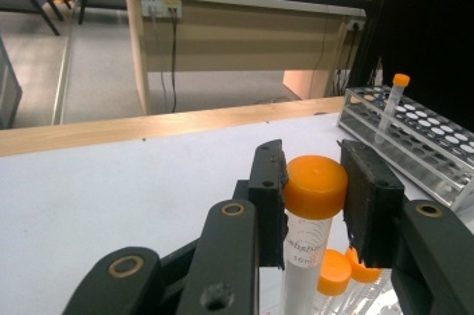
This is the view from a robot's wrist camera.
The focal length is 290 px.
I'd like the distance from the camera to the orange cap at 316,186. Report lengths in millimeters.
approx. 94mm

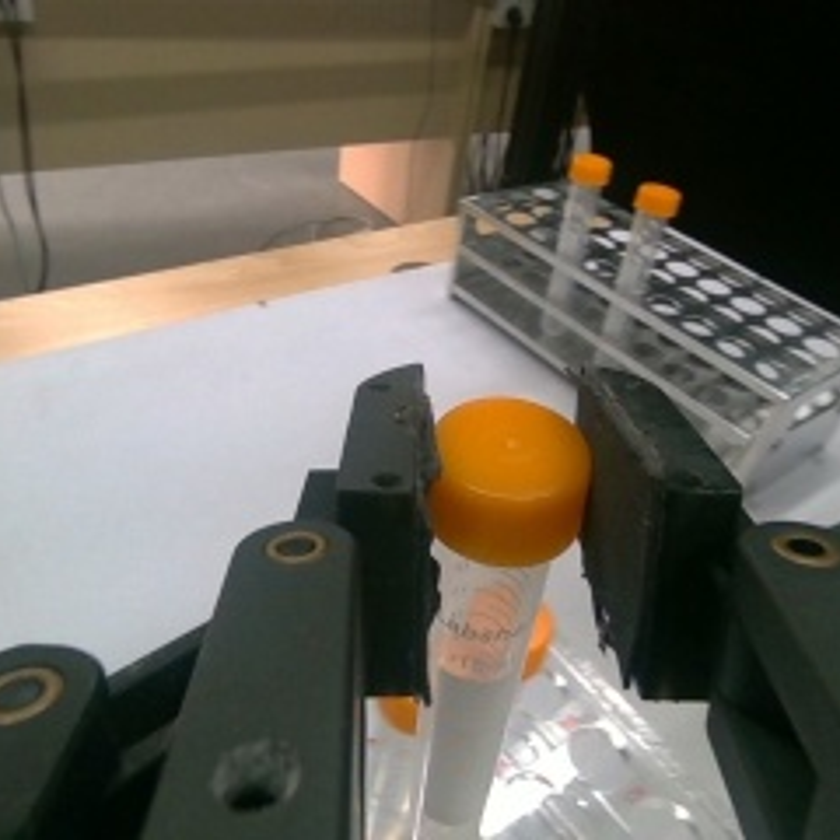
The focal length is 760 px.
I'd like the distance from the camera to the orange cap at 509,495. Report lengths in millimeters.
approx. 95mm

